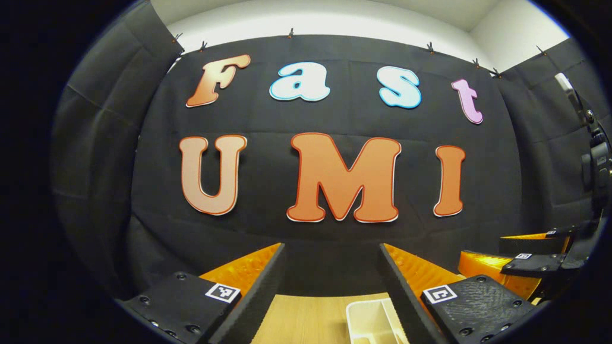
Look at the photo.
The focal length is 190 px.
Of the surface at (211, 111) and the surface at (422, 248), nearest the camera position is the surface at (422, 248).
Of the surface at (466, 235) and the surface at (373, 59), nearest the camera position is the surface at (466, 235).
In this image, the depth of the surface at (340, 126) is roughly 63.5cm.
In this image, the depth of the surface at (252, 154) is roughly 64.4cm.
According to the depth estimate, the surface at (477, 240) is 52.9cm from the camera.
